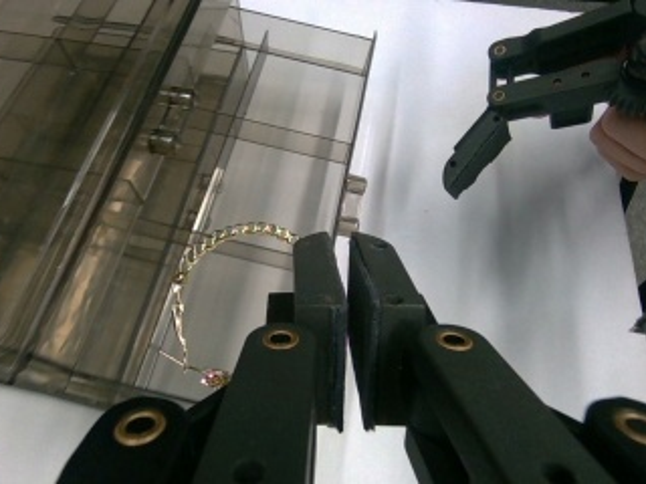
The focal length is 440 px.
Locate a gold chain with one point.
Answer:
[253, 228]

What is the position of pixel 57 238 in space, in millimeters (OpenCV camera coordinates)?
(-88, -1, 141)

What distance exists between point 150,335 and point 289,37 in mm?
191

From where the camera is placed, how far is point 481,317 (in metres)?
0.25

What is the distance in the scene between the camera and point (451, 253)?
262 millimetres

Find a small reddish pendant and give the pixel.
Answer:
(214, 380)

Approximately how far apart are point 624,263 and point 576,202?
4.5 centimetres

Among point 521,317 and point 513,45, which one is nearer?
point 513,45

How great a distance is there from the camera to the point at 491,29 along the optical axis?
34.7 cm

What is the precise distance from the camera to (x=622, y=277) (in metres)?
0.26

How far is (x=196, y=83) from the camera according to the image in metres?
0.22

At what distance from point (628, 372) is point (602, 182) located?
12.1 cm

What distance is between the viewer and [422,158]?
290mm

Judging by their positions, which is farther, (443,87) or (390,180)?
(443,87)

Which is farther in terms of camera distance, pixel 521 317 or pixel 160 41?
pixel 521 317

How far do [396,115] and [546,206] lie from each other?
0.11 meters

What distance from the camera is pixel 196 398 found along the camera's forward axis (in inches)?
8.56

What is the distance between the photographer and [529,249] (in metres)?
0.27

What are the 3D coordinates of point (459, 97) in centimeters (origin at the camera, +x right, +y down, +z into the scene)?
(9.6, -10.2, 31.5)
